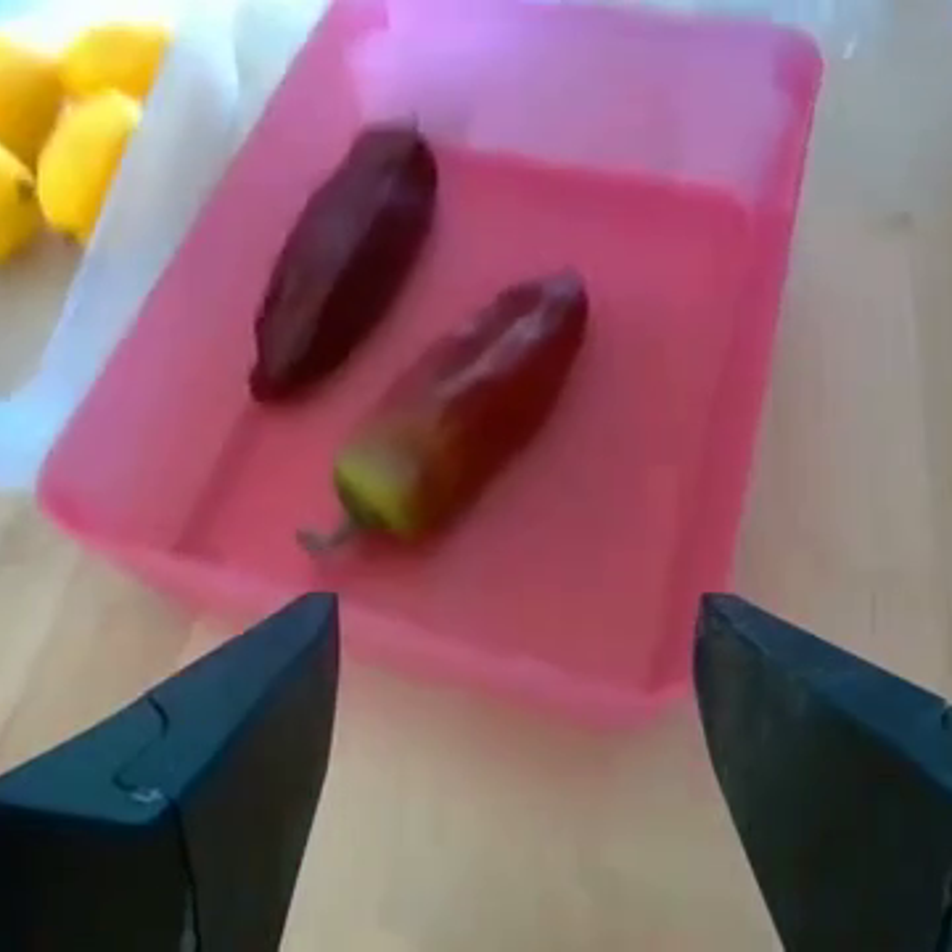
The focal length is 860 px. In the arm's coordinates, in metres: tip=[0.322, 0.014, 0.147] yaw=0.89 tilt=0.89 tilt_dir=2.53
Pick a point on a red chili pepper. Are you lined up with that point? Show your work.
Red chili pepper: at (466, 408)
Spot straight below the gripper: (526, 836)
Gap right in the image ≈ -0.013 m
Gap up in the image ≈ 0.124 m
Image right, in the arm's axes = (cos(yaw), sin(yaw)) = (cos(0.89), sin(0.89)) = (0.629, 0.777)
Image up, in the arm's axes = (-sin(yaw), cos(yaw)) = (-0.777, 0.629)
Move = gap right × image right + gap up × image up = -0.013 × (0.629, 0.777) + 0.124 × (-0.777, 0.629) = (-0.105, 0.068) m
Target = tip + move = (0.322, 0.014) + (-0.105, 0.068) = (0.217, 0.082) m
Distance to move = √((-0.105)² + 0.068²) = 0.125 m
Lined up (within 0.02 m)? 0.125 ≥ 0.02, so no
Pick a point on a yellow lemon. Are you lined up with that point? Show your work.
Yellow lemon: at (101, 120)
Spot straight below the gripper: (526, 836)
Gap right in the image ≈ -0.155 m
Gap up in the image ≈ 0.262 m
Image right, in the arm's axes = (cos(yaw), sin(yaw)) = (cos(0.89), sin(0.89)) = (0.629, 0.777)
Image up, in the arm's axes = (-sin(yaw), cos(yaw)) = (-0.777, 0.629)
Move = gap right × image right + gap up × image up = -0.155 × (0.629, 0.777) + 0.262 × (-0.777, 0.629) = (-0.301, 0.044) m
Target = tip + move = (0.322, 0.014) + (-0.301, 0.044) = (0.021, 0.058) m
Distance to move = √((-0.301)² + 0.044²) = 0.304 m
Lined up (within 0.02 m)? 0.304 ≥ 0.02, so no
